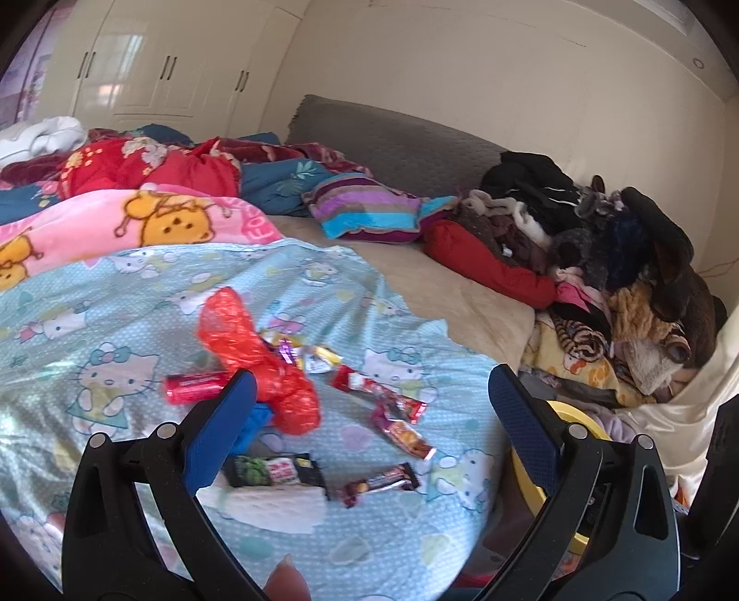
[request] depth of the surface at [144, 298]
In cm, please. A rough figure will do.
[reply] Approximately 30 centimeters.
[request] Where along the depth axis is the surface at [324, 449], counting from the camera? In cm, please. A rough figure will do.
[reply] Approximately 24 centimeters.
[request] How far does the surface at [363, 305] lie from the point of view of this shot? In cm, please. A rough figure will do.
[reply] Approximately 48 centimeters.
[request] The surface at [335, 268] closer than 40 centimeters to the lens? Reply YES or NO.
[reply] NO.
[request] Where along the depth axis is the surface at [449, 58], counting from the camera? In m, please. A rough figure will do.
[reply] Approximately 1.45 meters.
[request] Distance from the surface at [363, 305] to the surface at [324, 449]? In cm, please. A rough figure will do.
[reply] Approximately 28 centimeters.
